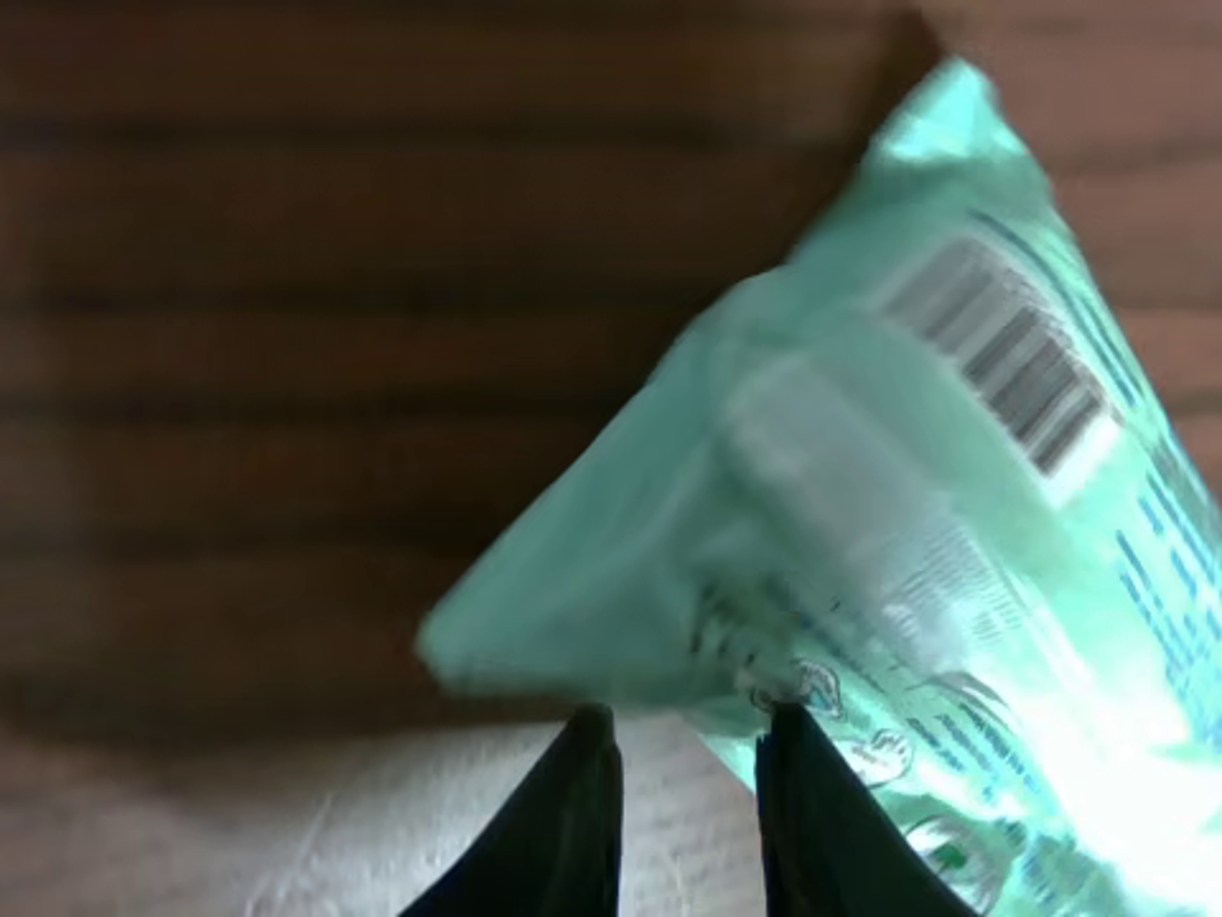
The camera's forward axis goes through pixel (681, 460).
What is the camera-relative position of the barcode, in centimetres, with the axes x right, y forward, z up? 2.9, 8.5, 1.6
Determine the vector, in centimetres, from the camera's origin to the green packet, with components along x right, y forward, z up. 2.0, 8.0, -0.6
